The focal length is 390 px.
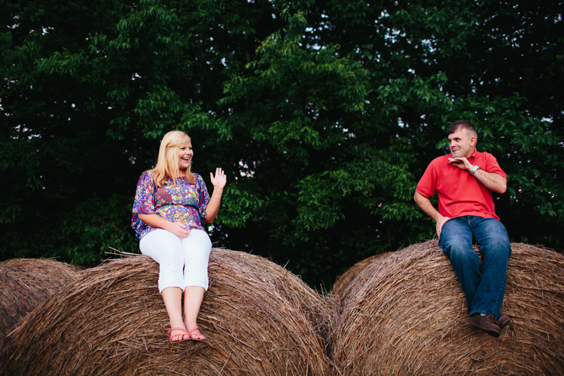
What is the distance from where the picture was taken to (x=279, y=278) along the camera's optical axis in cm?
370

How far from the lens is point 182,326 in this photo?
272 centimetres

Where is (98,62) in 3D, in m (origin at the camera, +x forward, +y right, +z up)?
(6.24, -2.92, 1.99)

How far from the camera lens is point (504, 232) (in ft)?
10.1

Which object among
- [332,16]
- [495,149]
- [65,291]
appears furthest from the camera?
[332,16]

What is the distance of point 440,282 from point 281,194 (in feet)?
15.3

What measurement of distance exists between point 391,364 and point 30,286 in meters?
3.85

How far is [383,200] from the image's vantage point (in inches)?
271

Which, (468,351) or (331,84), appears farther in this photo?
(331,84)

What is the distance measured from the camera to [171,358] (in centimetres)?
290

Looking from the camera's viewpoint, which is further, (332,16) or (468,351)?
(332,16)

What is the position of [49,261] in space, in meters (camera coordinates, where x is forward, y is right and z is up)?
(5.04, -2.99, -0.95)

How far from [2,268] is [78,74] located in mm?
3433

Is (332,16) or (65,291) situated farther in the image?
(332,16)

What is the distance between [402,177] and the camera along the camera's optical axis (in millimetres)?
6441

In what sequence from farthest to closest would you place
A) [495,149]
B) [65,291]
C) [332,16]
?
[332,16], [495,149], [65,291]

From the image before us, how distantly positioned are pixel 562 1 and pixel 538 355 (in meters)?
6.48

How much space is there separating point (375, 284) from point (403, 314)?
1.04 ft

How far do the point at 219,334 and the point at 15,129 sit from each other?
22.5 feet

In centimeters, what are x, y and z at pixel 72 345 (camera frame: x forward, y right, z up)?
(293, -156, -118)

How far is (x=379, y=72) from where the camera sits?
724 cm

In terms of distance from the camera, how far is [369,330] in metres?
3.22

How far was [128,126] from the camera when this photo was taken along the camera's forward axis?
6.96 metres
